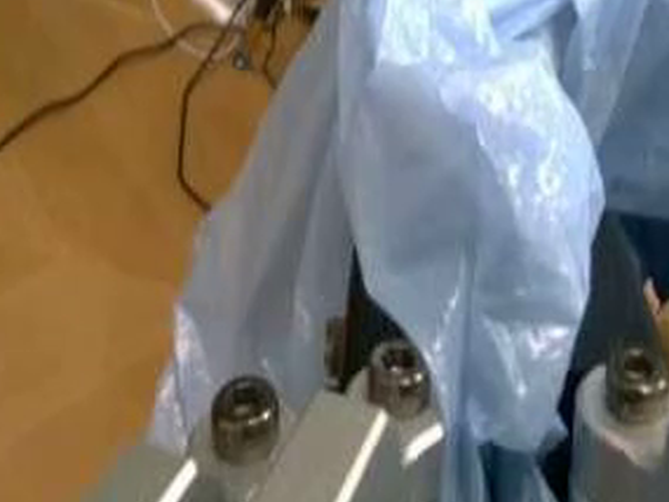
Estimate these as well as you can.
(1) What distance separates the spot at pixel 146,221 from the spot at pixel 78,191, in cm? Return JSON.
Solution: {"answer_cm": 9.5}
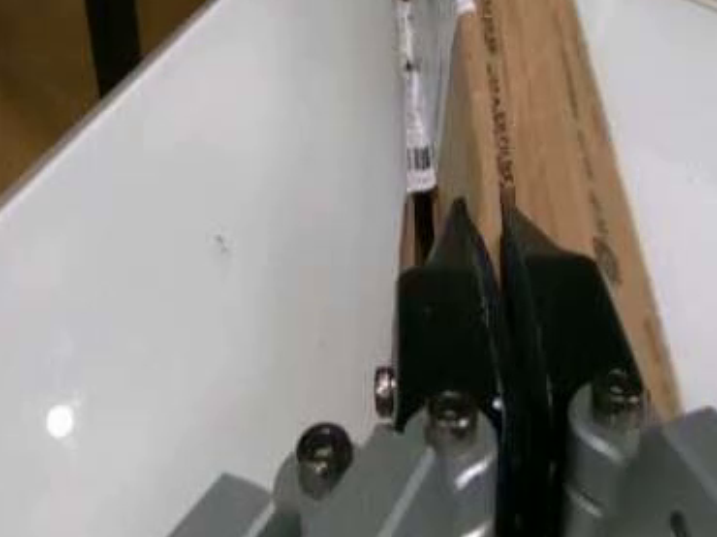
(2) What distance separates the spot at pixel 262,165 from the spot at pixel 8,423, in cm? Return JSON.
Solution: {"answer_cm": 9.2}
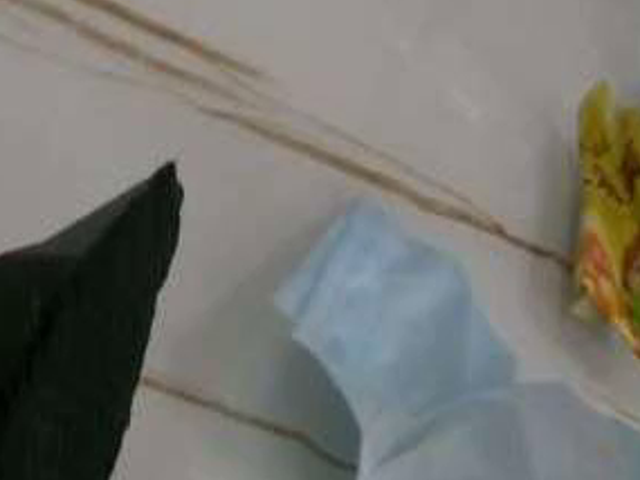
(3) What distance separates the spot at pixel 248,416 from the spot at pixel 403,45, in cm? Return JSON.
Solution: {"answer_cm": 14.3}
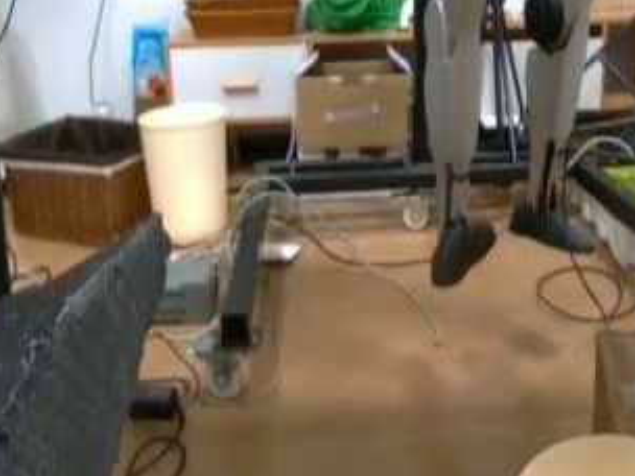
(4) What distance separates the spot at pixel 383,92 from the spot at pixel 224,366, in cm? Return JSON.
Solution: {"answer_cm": 104.3}
